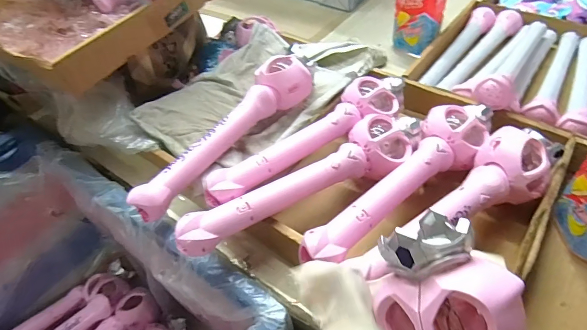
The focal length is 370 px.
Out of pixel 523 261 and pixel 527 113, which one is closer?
pixel 523 261

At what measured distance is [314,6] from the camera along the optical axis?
97.2 cm

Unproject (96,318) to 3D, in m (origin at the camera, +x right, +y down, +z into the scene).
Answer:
(-0.404, 0.315, 0.791)

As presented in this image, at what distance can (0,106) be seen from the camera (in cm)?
85.0

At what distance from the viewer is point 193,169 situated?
0.515m

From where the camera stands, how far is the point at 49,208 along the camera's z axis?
74.3 centimetres

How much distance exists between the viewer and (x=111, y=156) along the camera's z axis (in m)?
0.660

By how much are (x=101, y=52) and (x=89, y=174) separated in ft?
0.617

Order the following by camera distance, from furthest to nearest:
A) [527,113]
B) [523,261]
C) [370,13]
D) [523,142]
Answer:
1. [370,13]
2. [527,113]
3. [523,142]
4. [523,261]

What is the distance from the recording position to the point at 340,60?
68.9 centimetres

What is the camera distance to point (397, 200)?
46.1 centimetres

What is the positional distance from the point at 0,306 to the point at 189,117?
0.564 meters

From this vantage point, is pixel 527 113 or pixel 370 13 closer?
pixel 527 113

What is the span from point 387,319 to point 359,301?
22 mm

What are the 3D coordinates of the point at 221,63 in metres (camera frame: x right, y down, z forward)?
(-0.129, -0.185, 0.680)

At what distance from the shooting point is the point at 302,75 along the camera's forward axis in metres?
0.591

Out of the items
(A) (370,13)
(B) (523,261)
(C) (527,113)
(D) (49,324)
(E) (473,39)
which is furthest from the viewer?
(A) (370,13)

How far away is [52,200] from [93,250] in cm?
21.4

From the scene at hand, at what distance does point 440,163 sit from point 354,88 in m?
0.186

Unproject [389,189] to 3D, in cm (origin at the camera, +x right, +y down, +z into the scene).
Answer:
(11.9, 3.0, 45.6)

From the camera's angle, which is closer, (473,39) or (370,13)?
(473,39)

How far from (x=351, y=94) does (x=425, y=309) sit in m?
0.416

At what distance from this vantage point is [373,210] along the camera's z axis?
1.418 ft
